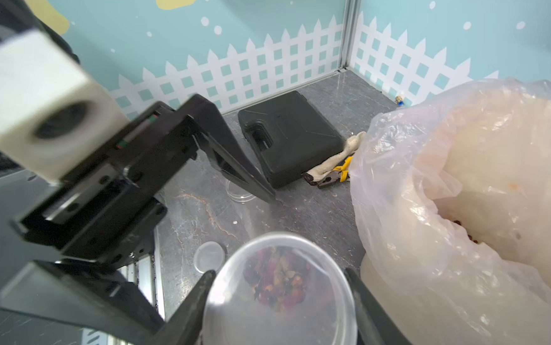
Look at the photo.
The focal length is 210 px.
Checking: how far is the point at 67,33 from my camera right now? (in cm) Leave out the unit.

46.6

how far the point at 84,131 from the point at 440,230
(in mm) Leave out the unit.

202

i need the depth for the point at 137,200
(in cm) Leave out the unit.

15.6

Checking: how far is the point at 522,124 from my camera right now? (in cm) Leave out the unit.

21.3

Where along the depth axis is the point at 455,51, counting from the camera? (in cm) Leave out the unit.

48.1

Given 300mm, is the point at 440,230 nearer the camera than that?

yes

